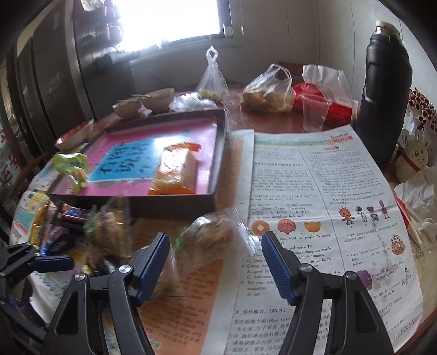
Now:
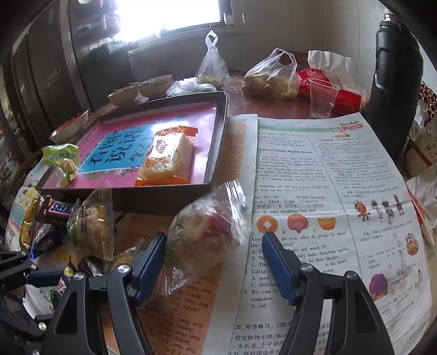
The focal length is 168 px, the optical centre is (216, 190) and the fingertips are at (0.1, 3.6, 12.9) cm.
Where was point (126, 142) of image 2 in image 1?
[134, 155]
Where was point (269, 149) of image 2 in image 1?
[263, 163]
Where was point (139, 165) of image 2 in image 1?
[149, 176]
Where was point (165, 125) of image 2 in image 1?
[170, 139]
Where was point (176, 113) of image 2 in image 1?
[179, 128]
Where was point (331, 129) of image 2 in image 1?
[321, 142]
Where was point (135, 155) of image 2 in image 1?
[143, 167]
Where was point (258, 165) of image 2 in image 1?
[254, 177]
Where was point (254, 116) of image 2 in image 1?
[250, 132]
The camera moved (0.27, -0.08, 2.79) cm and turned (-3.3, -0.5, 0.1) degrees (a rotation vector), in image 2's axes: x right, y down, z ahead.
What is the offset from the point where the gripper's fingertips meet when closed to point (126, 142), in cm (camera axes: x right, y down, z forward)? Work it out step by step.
Match in image 1: (134, 155)
Lens distortion: too large to triangulate
Depth ≈ 23.1 cm
Right of the camera ≈ -14.4 cm
Down from the camera ≈ -7.6 cm
Offset = (right, down, depth) - fingertips = (-14.4, -7.6, 23.1) - (0.1, 3.6, 12.9) = (-14.5, -11.2, 10.2) cm
Between the fingers? no
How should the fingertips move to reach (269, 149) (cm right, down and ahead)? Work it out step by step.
Match in image 1: (263, 163)
Lens distortion: small
With the camera's turn undone = (263, 163) rotated by (3.3, 0.5, -0.1) degrees = (265, 153)
Shift in x = 265 - 269 = -4 px, too small to triangulate
Depth ≈ 19.9 cm
Right of the camera ≈ 6.6 cm
Down from the camera ≈ -5.2 cm
Offset = (right, down, depth) - fingertips = (6.6, -5.2, 19.9) - (0.1, 3.6, 12.9) = (6.5, -8.8, 7.0) cm
Between the fingers? no
